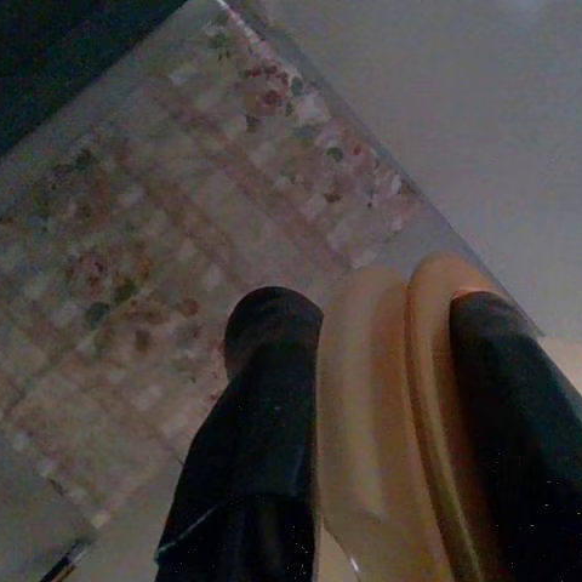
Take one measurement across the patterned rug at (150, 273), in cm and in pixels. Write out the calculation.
Physical size ≈ 64.4 cm
Endpoints: (1, 429), (320, 98)
Size in the image = √((320 − 1)² + (429 − 98)²) = 460 px
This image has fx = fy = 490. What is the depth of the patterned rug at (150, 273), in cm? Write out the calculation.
Distance = focal length × physical size / size in the image = 490 × 64.4 / 460 = 68.6 cm
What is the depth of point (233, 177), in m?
0.686
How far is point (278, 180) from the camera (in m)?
0.689
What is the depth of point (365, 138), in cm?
69.3
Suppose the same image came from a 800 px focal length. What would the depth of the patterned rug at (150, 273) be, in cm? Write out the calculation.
Distance = focal length × physical size / size in the image = 800 × 64.4 / 460 = 112.0 cm
